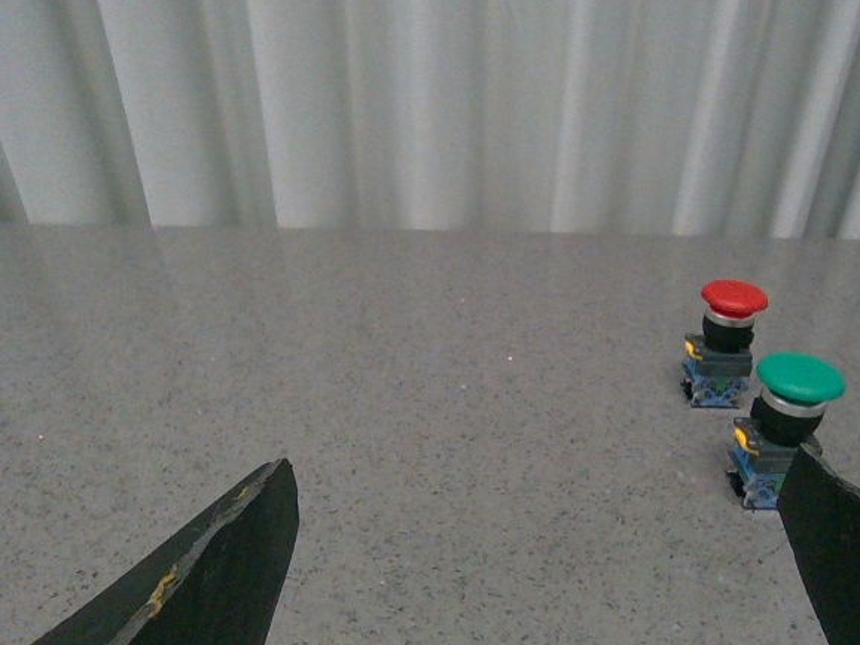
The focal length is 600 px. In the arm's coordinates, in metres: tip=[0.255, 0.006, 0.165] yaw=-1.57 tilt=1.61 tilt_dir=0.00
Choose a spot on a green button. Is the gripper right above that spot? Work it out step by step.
Green button: pixel (798, 377)
Spot straight below the gripper: below the image
Gap right in the image: about 0.146 m
Gap up in the image: about 0.159 m
Image right, in the arm's axes = (cos(yaw), sin(yaw)) = (cos(-1.57), sin(-1.57)) = (0.001, -1.000)
Image up, in the arm's axes = (-sin(yaw), cos(yaw)) = (1.000, 0.001)
Move = gap right * image right + gap up * image up = 0.146 * (0.001, -1.000) + 0.159 * (1.000, 0.001) = (0.159, -0.146) m
Goal = tip + move = (0.255, 0.006) + (0.159, -0.146) = (0.414, -0.140) m
Distance to move = sqrt(0.159^2 + (-0.146)^2) = 0.216 m
Lined up (within 0.02 m)? 0.216 >= 0.02, so no
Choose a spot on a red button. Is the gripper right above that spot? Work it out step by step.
Red button: pixel (732, 298)
Spot straight below the gripper: below the image
Gap right in the image: about 0.146 m
Gap up in the image: about 0.243 m
Image right, in the arm's axes = (cos(yaw), sin(yaw)) = (cos(-1.57), sin(-1.57)) = (0.001, -1.000)
Image up, in the arm's axes = (-sin(yaw), cos(yaw)) = (1.000, 0.001)
Move = gap right * image right + gap up * image up = 0.146 * (0.001, -1.000) + 0.243 * (1.000, 0.001) = (0.243, -0.146) m
Goal = tip + move = (0.255, 0.006) + (0.243, -0.146) = (0.498, -0.140) m
Distance to move = sqrt(0.243^2 + (-0.146)^2) = 0.283 m
Lined up (within 0.02 m)? 0.283 >= 0.02, so no
